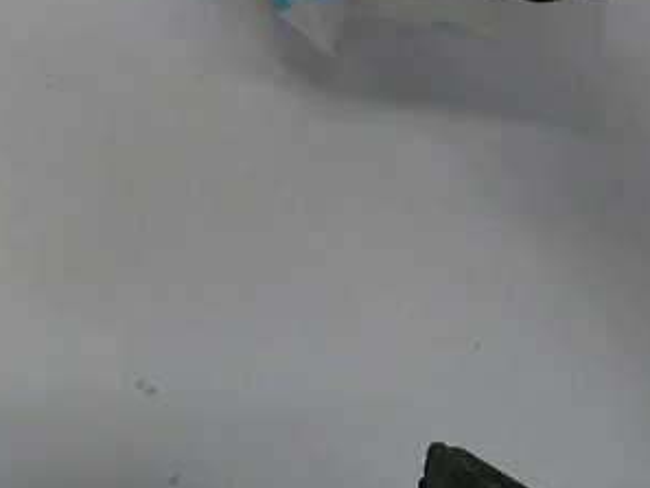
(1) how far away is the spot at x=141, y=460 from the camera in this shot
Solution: 13.2in
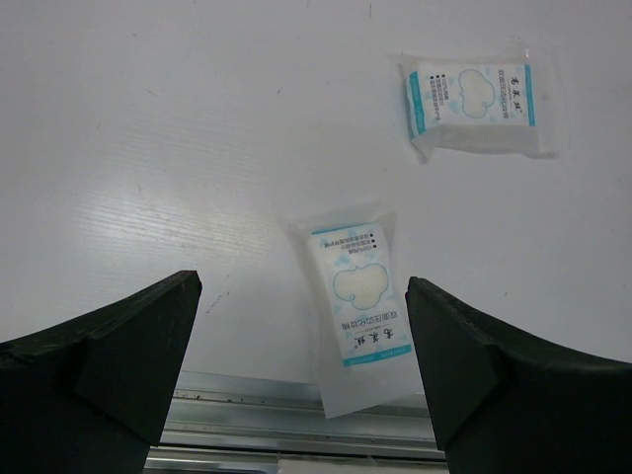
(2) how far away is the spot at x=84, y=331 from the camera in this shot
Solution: 3.3in
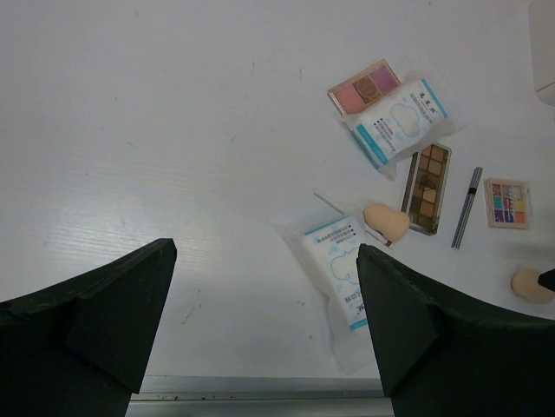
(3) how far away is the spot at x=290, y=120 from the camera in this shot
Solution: 17.1in
